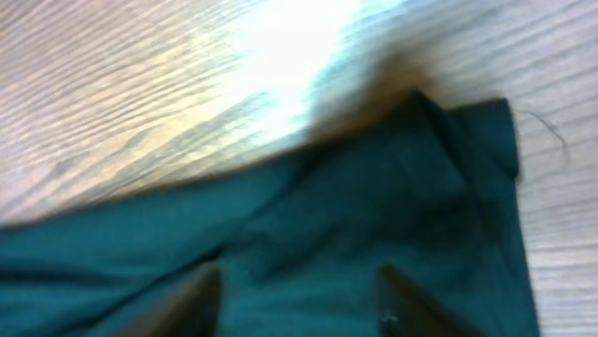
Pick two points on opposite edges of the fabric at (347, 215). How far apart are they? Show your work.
Real size ≈ 29.8 cm
Edge pixels: (64, 215), (518, 215)
Size in pixels = 518 - 64 = 454 px
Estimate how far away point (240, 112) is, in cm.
16.5
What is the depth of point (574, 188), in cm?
14.1
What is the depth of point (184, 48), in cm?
15.9
